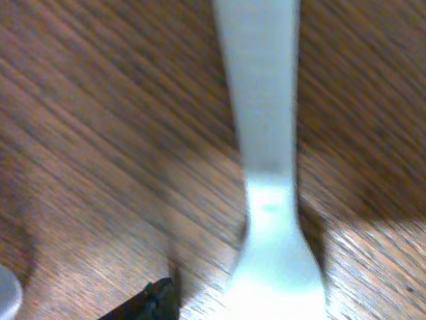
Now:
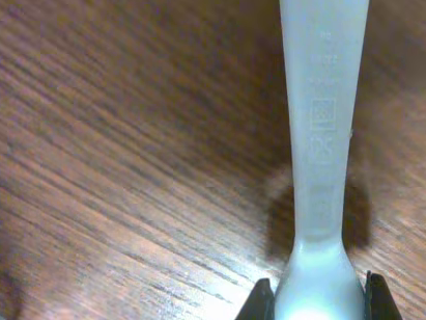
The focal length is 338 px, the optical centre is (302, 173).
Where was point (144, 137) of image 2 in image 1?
[182, 92]
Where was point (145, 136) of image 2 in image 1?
[183, 91]
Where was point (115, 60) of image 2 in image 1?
[160, 2]
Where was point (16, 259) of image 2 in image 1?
[33, 213]
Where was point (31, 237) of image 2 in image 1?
[51, 191]
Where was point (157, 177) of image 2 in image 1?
[190, 138]
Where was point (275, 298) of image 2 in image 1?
moved
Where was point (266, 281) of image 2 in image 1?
moved
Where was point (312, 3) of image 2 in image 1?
out of view
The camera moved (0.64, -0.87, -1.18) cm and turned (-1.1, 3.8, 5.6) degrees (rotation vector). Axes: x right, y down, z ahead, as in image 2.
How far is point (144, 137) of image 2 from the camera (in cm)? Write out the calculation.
Same point in image 1: (182, 92)
Lens distortion: small
Corrected for the turn = (182, 92) rotated by (1.1, -3.8, -5.6) degrees = (148, 96)
Disparity in y = 96 - 137 = -41 px
Pixels from centre = 96 - 173 = -77 px
Depth = (focal length * move down - pixels from centre * move ahead) / disparity = (338 * (-0.87) - (-77) * (-1.18)) / (-41) = (-294.06 - 90.86) / (-41) = -384.92 / (-41) = 9.4 cm
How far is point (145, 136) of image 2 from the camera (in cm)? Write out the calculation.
Same point in image 1: (183, 91)
Lens distortion: small
Corrected for the turn = (183, 91) rotated by (1.1, -3.8, -5.6) degrees = (148, 95)
Disparity in y = 95 - 136 = -41 px
Pixels from centre = 95 - 173 = -78 px
Depth = (focal length * move down - pixels from centre * move ahead) / disparity = (338 * (-0.87) - (-78) * (-1.18)) / (-41) = (-294.06 - 92.04) / (-41) = -386.1 / (-41) = 9.4 cm
